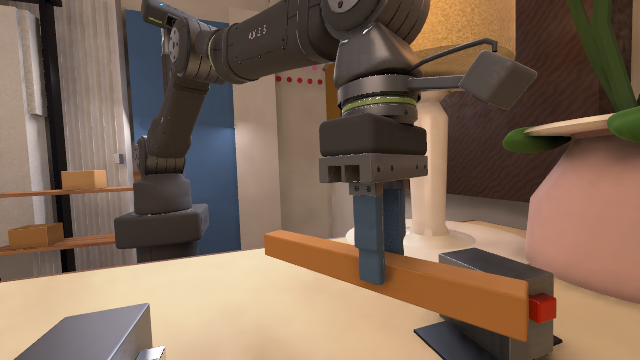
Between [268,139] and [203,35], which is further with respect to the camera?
[268,139]

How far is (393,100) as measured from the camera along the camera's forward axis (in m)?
0.183

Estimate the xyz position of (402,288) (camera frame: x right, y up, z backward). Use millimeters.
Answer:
(65, -86, -194)

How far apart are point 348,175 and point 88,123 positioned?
229.7 centimetres

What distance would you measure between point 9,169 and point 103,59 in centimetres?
90.2

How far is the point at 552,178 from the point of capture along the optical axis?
0.441 meters

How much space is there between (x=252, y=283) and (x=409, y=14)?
16.74 inches

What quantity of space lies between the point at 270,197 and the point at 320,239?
6.284ft

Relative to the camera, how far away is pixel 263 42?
28.2cm

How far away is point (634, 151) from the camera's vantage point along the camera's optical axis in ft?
1.151

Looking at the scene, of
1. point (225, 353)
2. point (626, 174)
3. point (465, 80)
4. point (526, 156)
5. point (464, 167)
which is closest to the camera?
point (465, 80)

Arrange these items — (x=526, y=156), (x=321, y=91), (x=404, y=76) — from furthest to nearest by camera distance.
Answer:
(x=321, y=91) → (x=526, y=156) → (x=404, y=76)

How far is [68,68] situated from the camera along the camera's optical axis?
169.3 cm

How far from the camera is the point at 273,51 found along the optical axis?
0.908 ft

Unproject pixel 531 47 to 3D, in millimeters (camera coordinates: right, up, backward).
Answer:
(559, 350, -647)

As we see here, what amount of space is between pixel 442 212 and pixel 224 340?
0.541 meters

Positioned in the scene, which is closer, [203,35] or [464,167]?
[203,35]

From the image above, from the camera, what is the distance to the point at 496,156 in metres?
0.750

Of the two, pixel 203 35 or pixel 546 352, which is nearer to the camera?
pixel 546 352

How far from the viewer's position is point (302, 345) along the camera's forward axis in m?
0.268

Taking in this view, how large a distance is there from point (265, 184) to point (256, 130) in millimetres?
467

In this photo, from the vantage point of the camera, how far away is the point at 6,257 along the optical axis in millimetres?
1763

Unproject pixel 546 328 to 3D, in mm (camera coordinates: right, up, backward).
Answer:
(219, -144, -237)
